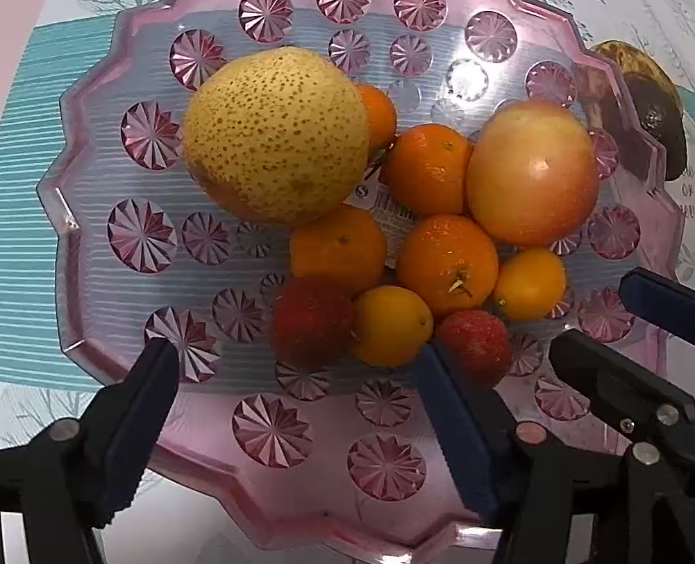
<question>Tell me the distance from the viewpoint to point <32, 163>.</question>
<answer>17.9 cm</answer>
<question>closest to cam between point <275, 381> and point <108, 388>?</question>
<answer>point <108, 388></answer>
<question>Which would the camera see as farther away: point <433, 321> or point <391, 459>?</question>
<answer>point <433, 321></answer>
<question>depth of point <28, 62></question>
<answer>18.8 cm</answer>
<question>how far away is point <220, 540> from the camera in this shot</question>
<answer>16.5 cm</answer>
